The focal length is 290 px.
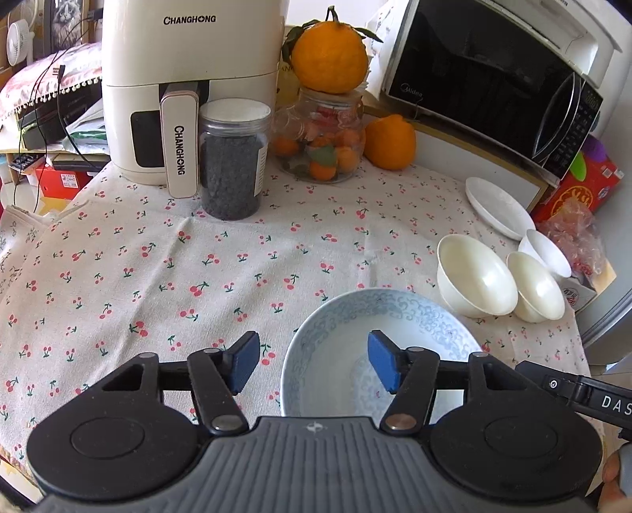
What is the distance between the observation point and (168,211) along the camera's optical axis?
0.30 meters

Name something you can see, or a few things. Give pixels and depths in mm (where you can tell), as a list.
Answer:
- cream plastic air fryer (186, 79): 233 mm
- blue patterned plate (342, 368): 219 mm
- black glass-fronted microwave (486, 79)

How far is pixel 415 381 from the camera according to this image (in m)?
0.08

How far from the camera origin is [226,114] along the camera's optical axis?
23.9cm

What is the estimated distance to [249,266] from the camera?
27.6 centimetres

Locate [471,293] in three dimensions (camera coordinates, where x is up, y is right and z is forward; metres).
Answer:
(-0.032, 0.192, 0.322)

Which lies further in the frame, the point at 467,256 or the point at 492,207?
the point at 492,207

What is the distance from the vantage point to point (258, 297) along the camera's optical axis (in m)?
0.26

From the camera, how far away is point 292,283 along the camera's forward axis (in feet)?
0.91

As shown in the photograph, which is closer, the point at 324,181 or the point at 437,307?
the point at 437,307

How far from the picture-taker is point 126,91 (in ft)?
0.73

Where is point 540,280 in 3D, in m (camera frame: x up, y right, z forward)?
(-0.018, 0.328, 0.332)

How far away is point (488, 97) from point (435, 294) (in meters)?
0.38

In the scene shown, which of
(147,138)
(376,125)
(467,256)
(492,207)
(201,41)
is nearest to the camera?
(201,41)

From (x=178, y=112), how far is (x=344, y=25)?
0.723 ft

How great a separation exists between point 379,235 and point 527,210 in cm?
52.0

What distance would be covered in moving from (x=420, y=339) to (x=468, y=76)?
0.44 metres

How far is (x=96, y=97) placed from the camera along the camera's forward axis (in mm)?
587
